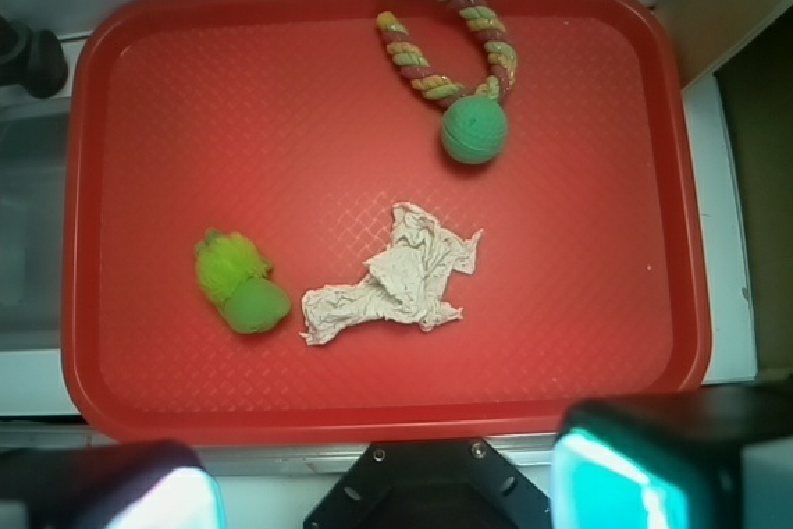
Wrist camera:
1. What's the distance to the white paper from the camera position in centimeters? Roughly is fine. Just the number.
27
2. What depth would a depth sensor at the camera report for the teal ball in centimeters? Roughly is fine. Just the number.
27
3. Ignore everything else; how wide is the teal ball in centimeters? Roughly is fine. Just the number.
4
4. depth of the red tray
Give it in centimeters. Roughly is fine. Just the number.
30
